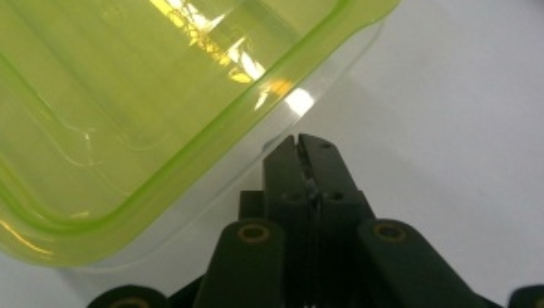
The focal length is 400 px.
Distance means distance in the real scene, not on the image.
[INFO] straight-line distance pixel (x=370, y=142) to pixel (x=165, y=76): 0.072 m
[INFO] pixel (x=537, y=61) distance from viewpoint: 0.144 m
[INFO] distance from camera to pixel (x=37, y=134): 0.129 m
